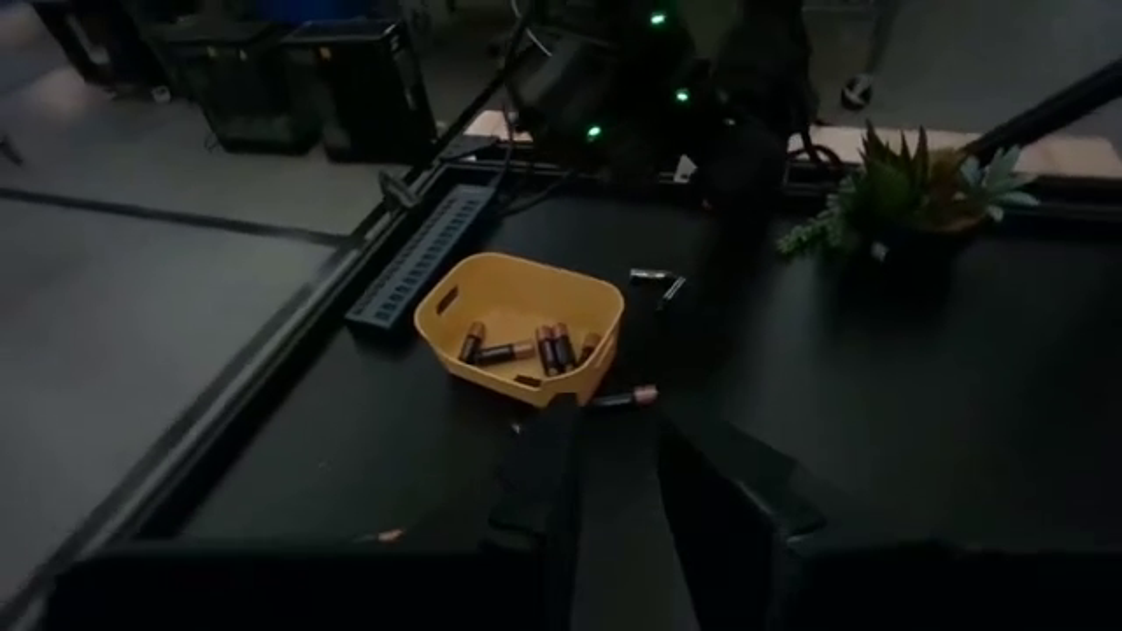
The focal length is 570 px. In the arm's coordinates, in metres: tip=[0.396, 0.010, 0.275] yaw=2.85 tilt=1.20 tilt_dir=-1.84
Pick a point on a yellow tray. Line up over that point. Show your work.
Yellow tray: at (449, 302)
Going straight down, the gripper lands: below the image
Gap right in the image ≈ -0.124 m
Gap up in the image ≈ 0.305 m
Image right, in the arm's axes = (cos(yaw), sin(yaw)) = (cos(2.85), sin(2.85)) = (-0.958, 0.287)
Image up, in the arm's axes = (-sin(yaw), cos(yaw)) = (-0.287, -0.958)
Move = gap right · image right + gap up · image up = -0.124 · (-0.958, 0.287) + 0.305 · (-0.287, -0.958) = (0.031, -0.328) m
New position = tip + move = (0.396, 0.010) + (0.031, -0.328) = (0.427, -0.318) m
Distance to move = √(0.031² + (-0.328)²) = 0.329 m
Already lined up (within 0.02 m)? 0.329 ≥ 0.02, so no
